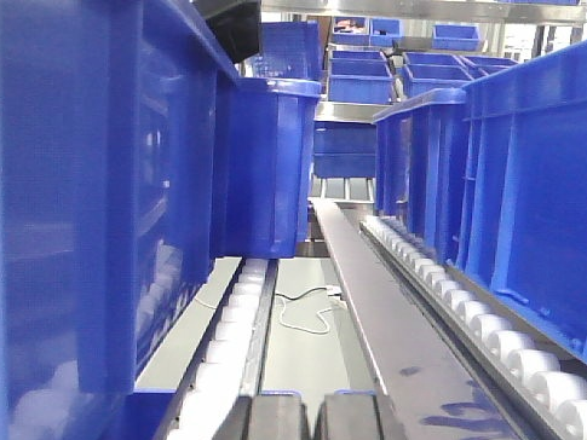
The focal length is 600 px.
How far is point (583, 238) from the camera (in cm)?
32.6
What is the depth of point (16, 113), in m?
0.157
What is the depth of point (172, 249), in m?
0.333
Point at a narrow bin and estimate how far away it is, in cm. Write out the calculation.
Pixel: (271, 146)
Opposite edges: (260, 257), (277, 80)
Apparent size = sqrt((277 - 260)^2 + (257 - 80)^2) = 178 px
Actual size: about 16.9 cm
Depth = focal length * actual size / apparent size = 600 * 16.9 / 178 = 57.0 cm
